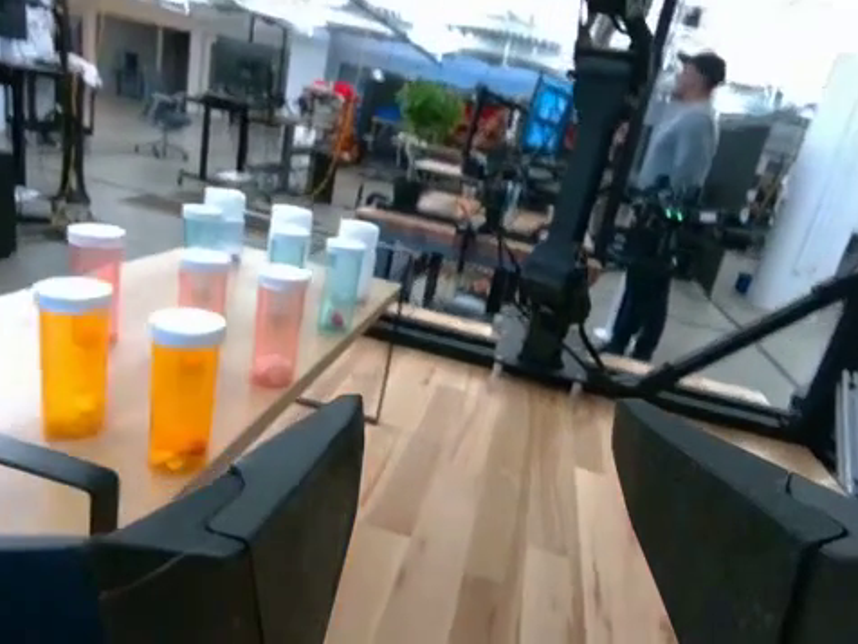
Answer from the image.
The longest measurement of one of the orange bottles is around 0.06m.
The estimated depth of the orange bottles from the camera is 0.22m.
